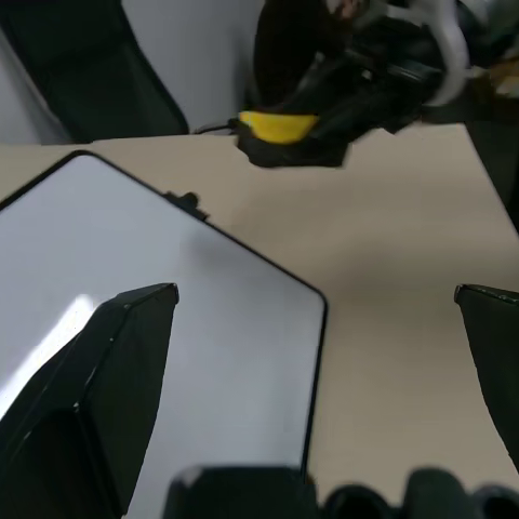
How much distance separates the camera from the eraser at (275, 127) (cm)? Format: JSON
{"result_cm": 24.2}

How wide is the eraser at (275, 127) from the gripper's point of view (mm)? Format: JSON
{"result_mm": 17}

